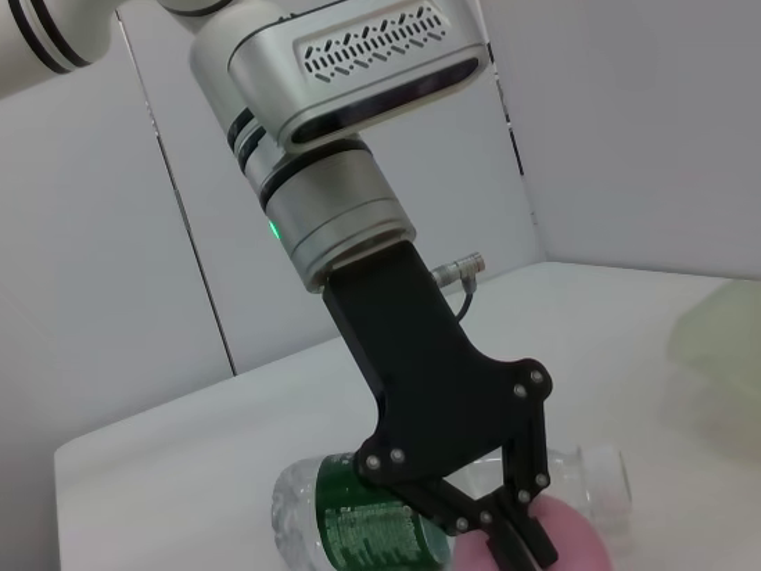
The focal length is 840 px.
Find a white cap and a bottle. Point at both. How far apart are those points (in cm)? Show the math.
White cap: pixel (607, 487), depth ≈ 39.6 cm
Bottle: pixel (337, 523), depth ≈ 42.4 cm
Gap across the image ≈ 12.9 cm
Depth gap = 42.4 - 39.6 = 2.8 cm
Straight-line distance = √(gap across the image² + depth gap²) = √(12.9² + 2.8²) = 13.2 cm
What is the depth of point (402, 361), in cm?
33.7
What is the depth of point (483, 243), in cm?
100.3
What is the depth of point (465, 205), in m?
0.991
